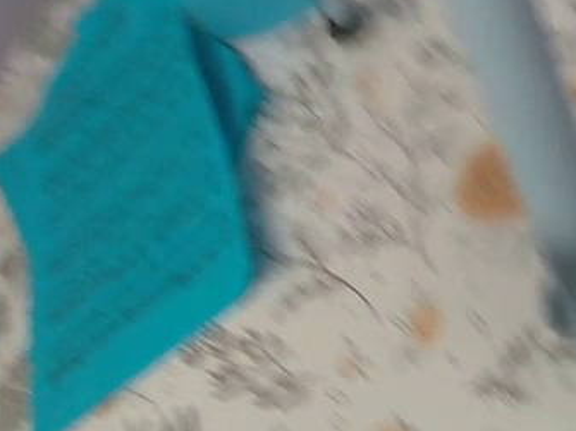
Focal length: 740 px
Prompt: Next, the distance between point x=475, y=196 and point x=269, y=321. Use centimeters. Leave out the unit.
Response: 12.0

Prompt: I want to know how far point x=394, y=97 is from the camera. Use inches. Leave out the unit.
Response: 14.4

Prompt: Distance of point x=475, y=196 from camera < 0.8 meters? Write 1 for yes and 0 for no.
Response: 1

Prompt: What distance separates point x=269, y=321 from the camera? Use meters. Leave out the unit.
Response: 0.366

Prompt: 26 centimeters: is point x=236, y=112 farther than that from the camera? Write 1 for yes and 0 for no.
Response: 1

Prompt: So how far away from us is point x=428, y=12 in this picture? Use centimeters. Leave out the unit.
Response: 37.3

